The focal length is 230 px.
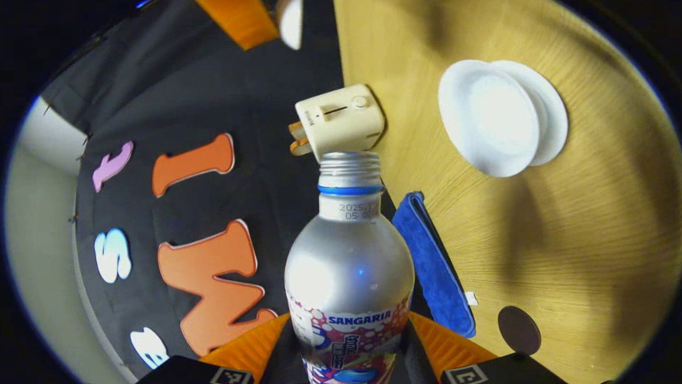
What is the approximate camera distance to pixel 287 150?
2.054 ft

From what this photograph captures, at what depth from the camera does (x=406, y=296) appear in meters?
0.091

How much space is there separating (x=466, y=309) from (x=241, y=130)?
73.2 cm

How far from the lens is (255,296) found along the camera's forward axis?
46.4 centimetres

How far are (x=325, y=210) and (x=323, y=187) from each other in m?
0.011

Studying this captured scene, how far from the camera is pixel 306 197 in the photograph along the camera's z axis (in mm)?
610

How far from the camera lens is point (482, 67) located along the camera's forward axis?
0.101m

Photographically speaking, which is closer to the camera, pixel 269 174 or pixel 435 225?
pixel 435 225

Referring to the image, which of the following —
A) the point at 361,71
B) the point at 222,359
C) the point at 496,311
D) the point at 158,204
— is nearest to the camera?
the point at 222,359

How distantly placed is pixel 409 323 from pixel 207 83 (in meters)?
0.783

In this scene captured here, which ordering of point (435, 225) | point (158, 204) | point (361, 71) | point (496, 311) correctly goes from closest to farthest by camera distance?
point (496, 311), point (435, 225), point (361, 71), point (158, 204)

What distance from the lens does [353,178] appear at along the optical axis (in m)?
0.092

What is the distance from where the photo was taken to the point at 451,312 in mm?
359

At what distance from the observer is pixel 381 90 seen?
1.346 feet

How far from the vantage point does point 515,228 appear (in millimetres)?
186

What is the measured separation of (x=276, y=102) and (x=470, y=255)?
0.626m

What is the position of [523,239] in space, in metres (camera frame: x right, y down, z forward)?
(0.186, 0.048, 0.175)

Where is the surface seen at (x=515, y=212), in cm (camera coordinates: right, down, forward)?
(17.6, 1.8, 18.3)

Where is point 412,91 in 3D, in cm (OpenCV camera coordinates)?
(10.8, -18.0, 31.2)

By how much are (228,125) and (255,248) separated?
0.403 metres

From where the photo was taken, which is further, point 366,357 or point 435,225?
point 435,225

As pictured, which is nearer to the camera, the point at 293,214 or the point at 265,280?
the point at 265,280

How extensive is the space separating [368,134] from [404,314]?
16.84 inches
